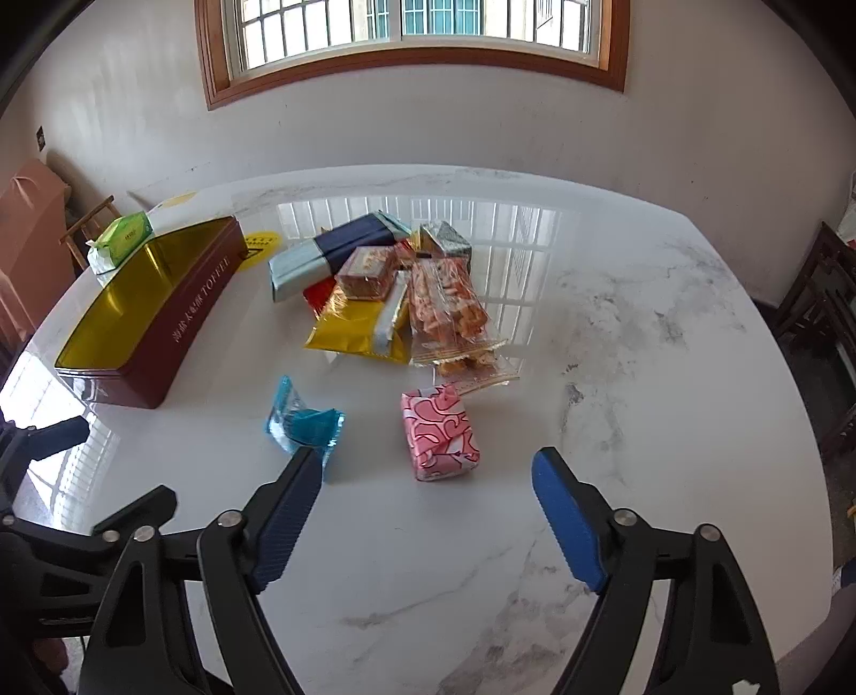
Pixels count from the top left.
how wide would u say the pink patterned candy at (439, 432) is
3.4 centimetres
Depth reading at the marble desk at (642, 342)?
23.8 centimetres
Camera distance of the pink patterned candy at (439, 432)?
16.5 centimetres
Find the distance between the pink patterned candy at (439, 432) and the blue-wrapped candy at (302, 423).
7.4 centimetres
